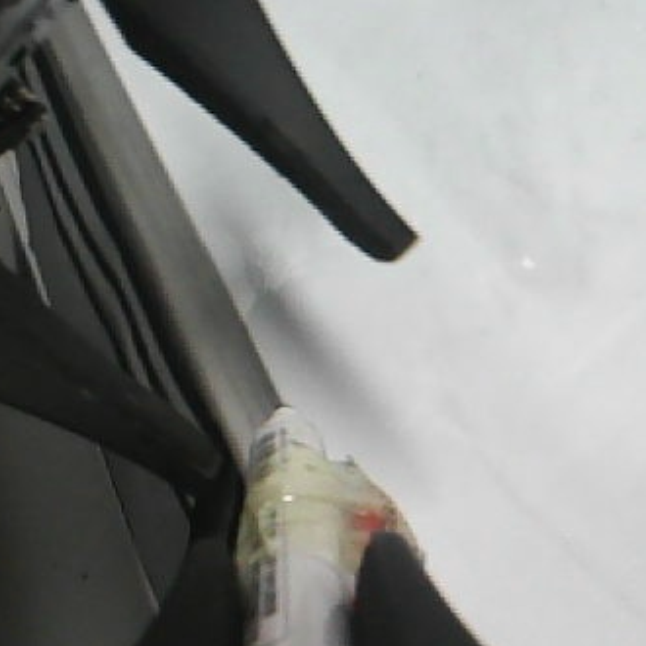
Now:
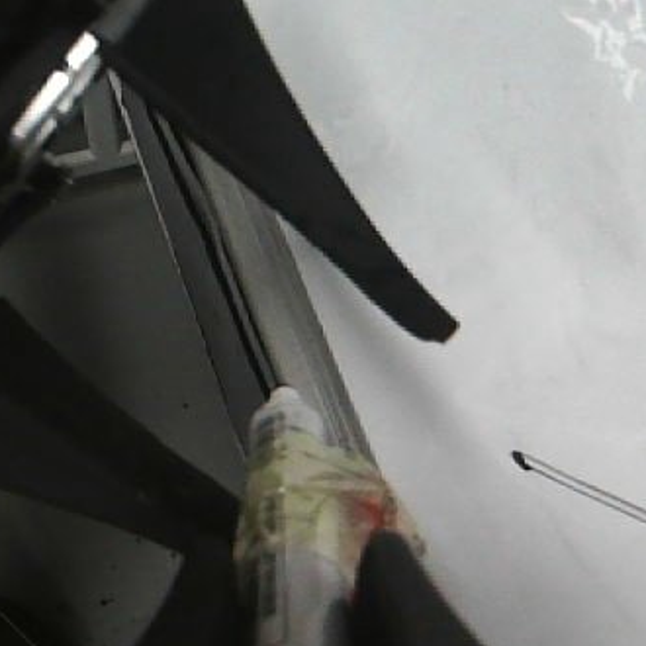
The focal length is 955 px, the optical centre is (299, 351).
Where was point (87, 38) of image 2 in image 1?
moved
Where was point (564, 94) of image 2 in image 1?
[472, 72]
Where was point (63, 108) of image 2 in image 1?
moved
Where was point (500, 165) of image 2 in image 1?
[415, 142]
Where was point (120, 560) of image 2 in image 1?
out of view
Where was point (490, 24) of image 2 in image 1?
[398, 24]
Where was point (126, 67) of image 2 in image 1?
moved
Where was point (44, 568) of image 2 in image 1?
out of view
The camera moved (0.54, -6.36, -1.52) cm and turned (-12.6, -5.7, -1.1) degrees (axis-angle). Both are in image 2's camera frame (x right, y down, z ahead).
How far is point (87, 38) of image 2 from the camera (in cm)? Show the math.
Same point in image 1: it moved, so can't triangulate
Estimated depth ≈ 15.1 cm
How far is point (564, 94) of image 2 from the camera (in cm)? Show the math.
Same point in image 1: (472, 72)
Lens distortion: small
With the camera's turn undone = (472, 72) rotated by (12.6, 5.7, 1.1) degrees = (603, -182)
Parallax in y = -182 - 94 = -276 px
Pixels from centre = -182 - 351 = -533 px
Depth = (focal length · move down - pixels from centre · move ahead) / parallax = (955 · (-6.36) - (-533) · (-1.52)) / (-276) = (-6073.8 - 810.16) / (-276) = -6883.96 / (-276) = 24.9 cm
